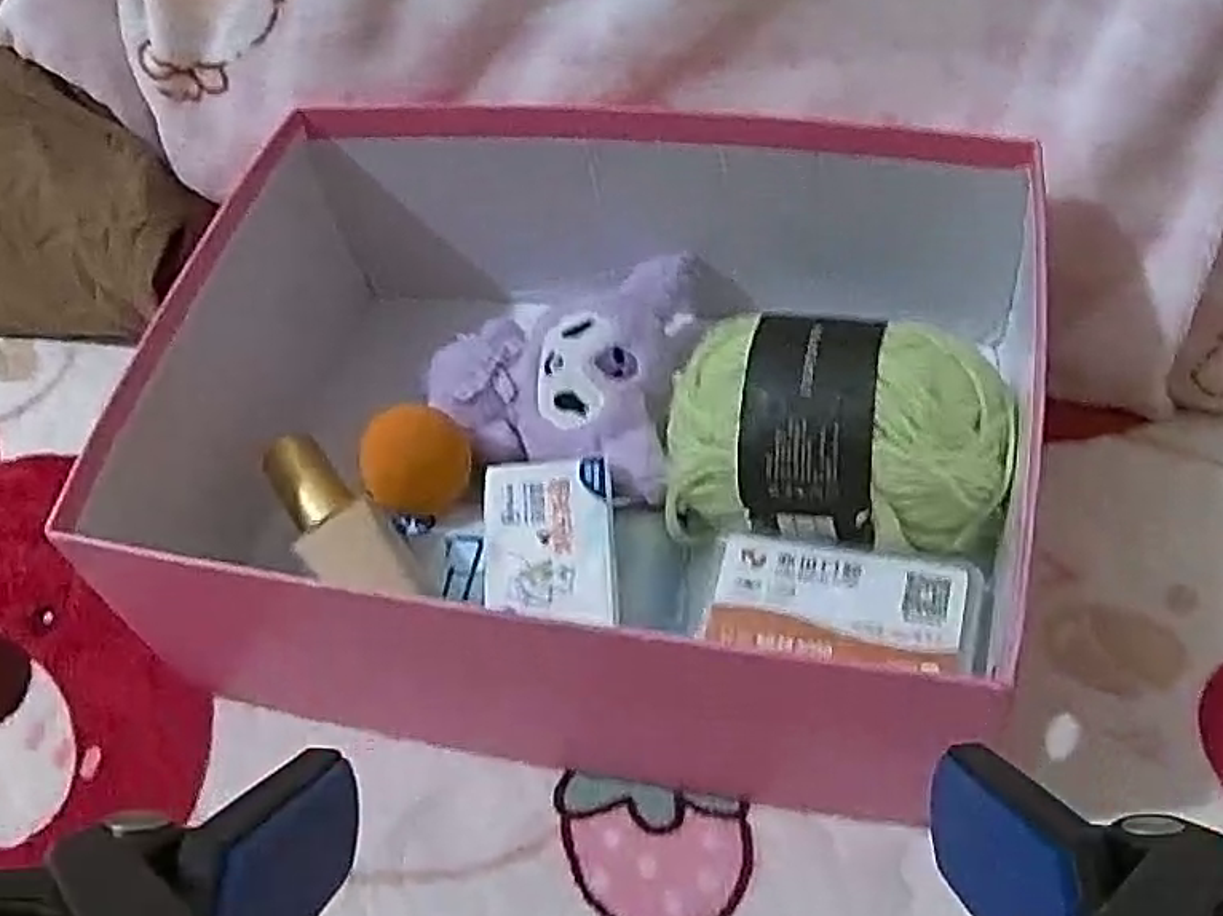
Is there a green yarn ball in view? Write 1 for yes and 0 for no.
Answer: 1
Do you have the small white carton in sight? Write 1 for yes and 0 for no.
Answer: 1
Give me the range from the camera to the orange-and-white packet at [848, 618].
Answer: Somewhere near 37.6 cm.
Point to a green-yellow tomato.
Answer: I can't spot any green-yellow tomato.
